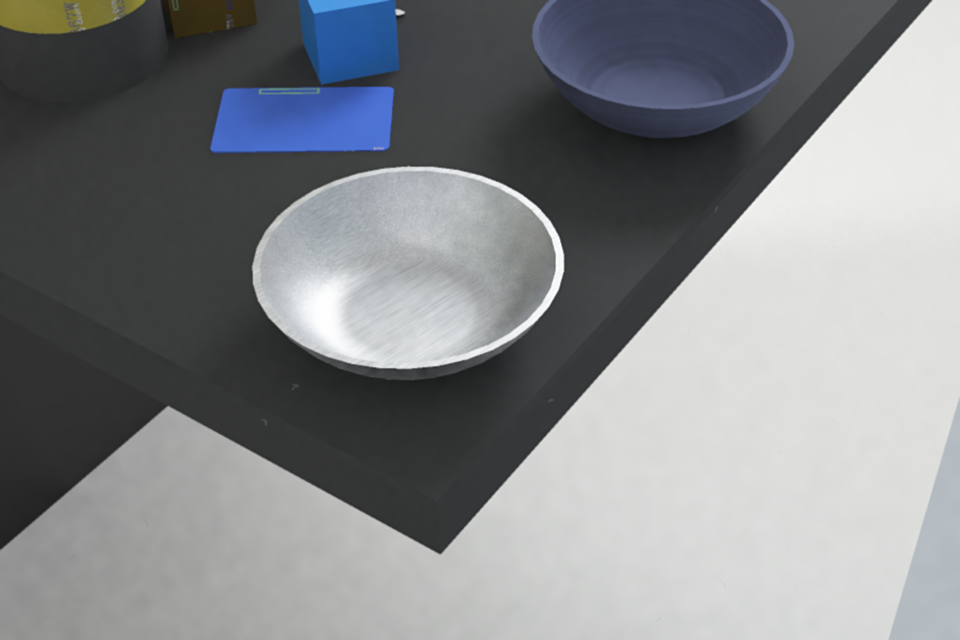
Between the card near <304, 120> and the surface at <539, 268>, the object deeper in the scene is the card near <304, 120>.
The vector from the card near <304, 120> to the bowl near <663, 60> has a length of 7.3 inches.
Measured from the camera, the farther of the surface at <552, 247> and the bowl near <663, 60> is the bowl near <663, 60>.
Of the surface at <329, 60> and the surface at <478, 260>, the lower depth value goes to the surface at <478, 260>.
The estimated depth of the surface at <310, 17> from the camera is 29.1 inches.
The distance of the surface at <539, 268> from the surface at <329, 60> is about 7.9 inches.
